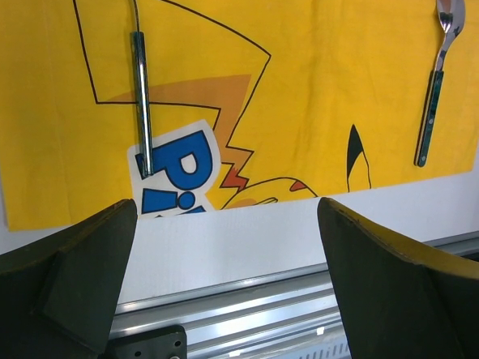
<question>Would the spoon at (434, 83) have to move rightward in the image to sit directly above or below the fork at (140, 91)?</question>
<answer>no</answer>
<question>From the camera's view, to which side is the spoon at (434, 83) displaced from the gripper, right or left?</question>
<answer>right</answer>
